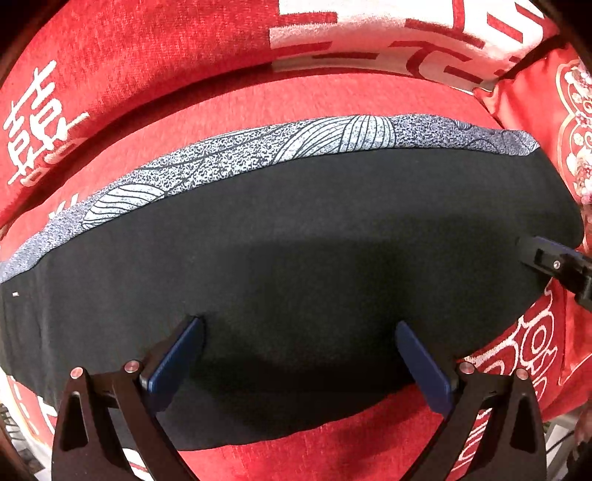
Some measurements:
Prompt: Is the camera more than 0.11 m away from the sofa at (x=296, y=100)? Answer yes or no.
Response: yes

Prompt: distance the sofa at (x=296, y=100) and the surface at (x=458, y=101)
A rough figure will do.
Response: 0.19 m

Prompt: Where along the depth axis is the surface at (x=115, y=342), counting from the camera? A rough figure will do.
Response: Roughly 0.11 m from the viewpoint.

Prompt: So how far away from us is the pants at (x=296, y=240) in this picture? A rough figure will do.
Response: It's about 0.12 m away.

